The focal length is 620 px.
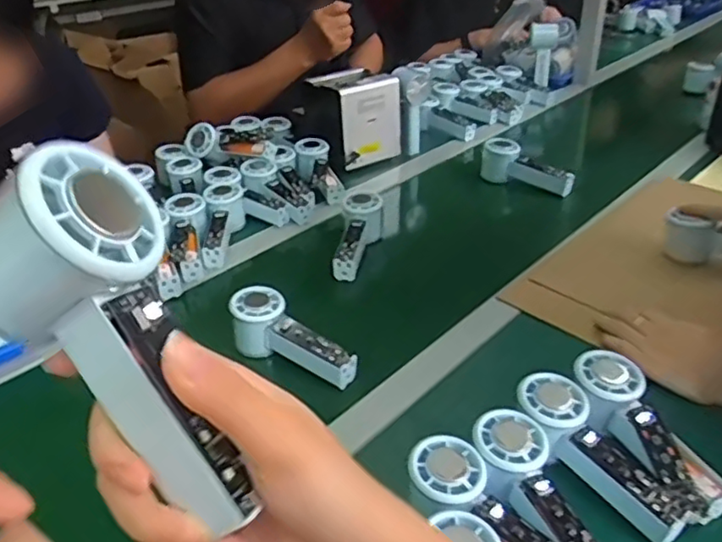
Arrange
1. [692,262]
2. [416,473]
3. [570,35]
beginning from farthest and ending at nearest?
[570,35] → [692,262] → [416,473]

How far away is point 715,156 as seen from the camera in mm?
1133

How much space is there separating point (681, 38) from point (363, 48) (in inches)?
54.89

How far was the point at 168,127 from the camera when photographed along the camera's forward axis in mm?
1847

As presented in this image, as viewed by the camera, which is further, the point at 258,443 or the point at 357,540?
the point at 357,540

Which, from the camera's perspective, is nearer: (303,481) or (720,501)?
(303,481)

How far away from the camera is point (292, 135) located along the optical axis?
3.626ft

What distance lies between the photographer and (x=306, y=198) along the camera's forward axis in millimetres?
925

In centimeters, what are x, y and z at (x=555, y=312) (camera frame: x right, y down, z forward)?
(22.3, 4.7, 72.8)

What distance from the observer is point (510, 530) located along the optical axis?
452 mm

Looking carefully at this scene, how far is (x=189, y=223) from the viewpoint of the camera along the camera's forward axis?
0.833 metres

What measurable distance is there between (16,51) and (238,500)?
2.715ft

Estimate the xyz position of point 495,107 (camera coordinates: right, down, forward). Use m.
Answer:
(0.269, -0.327, 1.253)

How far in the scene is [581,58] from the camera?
56.87 inches

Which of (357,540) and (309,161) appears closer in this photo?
(357,540)

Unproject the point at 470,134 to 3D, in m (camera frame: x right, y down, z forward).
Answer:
(0.204, -0.257, 1.175)

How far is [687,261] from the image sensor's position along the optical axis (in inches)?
32.33

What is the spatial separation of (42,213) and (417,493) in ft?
1.163

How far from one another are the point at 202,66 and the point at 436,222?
558mm

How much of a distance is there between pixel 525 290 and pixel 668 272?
0.236 meters

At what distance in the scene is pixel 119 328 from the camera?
22.3 centimetres

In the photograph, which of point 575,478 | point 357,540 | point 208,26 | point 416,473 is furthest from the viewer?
point 208,26

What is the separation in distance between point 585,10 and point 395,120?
22.49 inches
